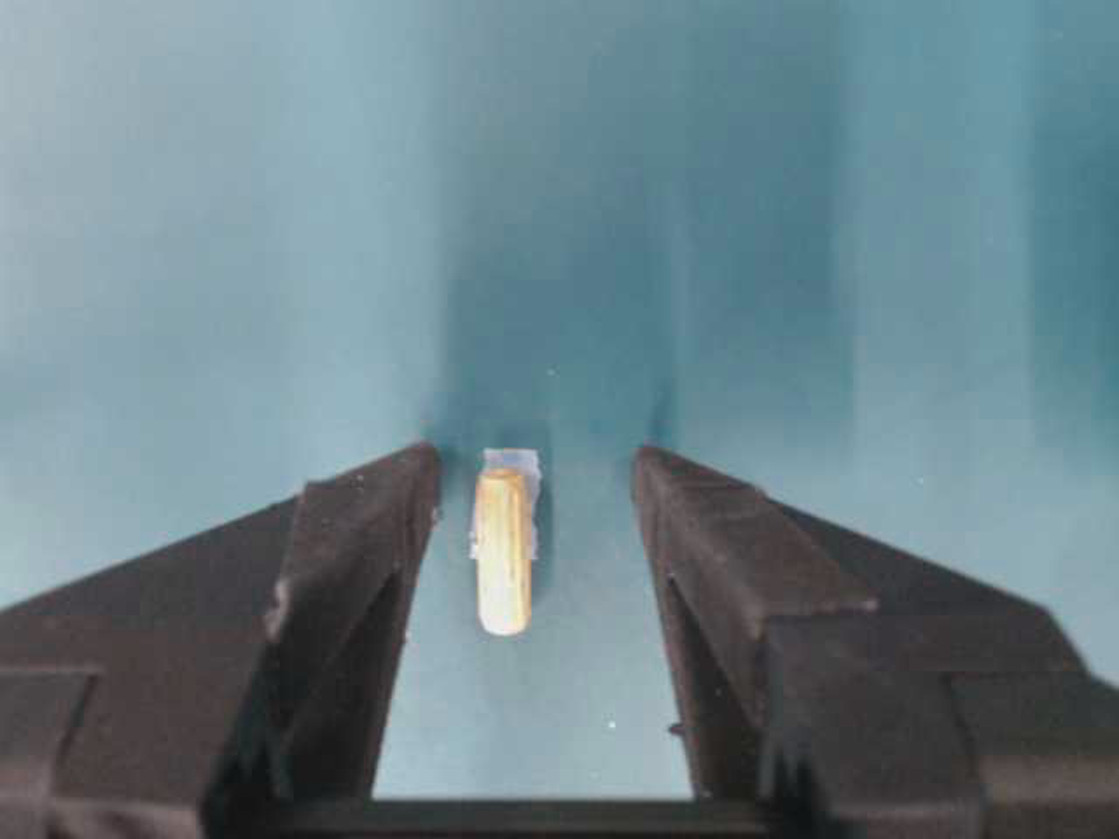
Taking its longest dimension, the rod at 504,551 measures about 1.0 in.
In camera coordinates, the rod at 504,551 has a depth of 6.9 in.
